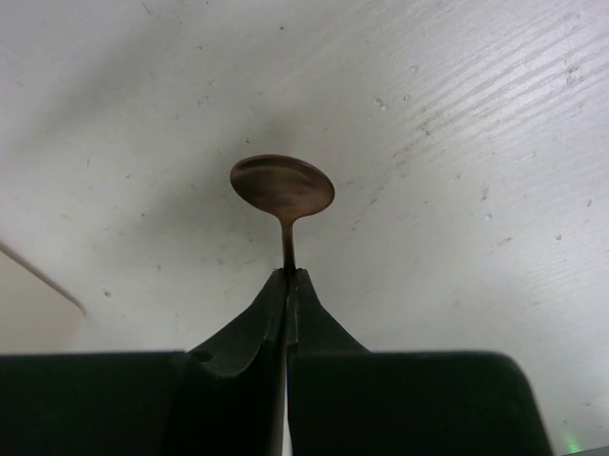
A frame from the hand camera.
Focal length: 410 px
Which is closer: the spot at column 381, row 273, the spot at column 580, row 161? The spot at column 580, row 161
Find the distance between the spot at column 341, row 226 and the camera. No need to be exact. Roughly 155 millimetres
What's the straight distance from the spot at column 580, row 161 over to the spot at column 253, row 194? No need to be exact. Roughly 111 millimetres
depth of the spot at column 253, row 194
No need to be exact. Roughly 138 millimetres
Distance of the spot at column 381, row 273 relative to the spot at column 590, row 450? No need to be exact. Roughly 198 millimetres
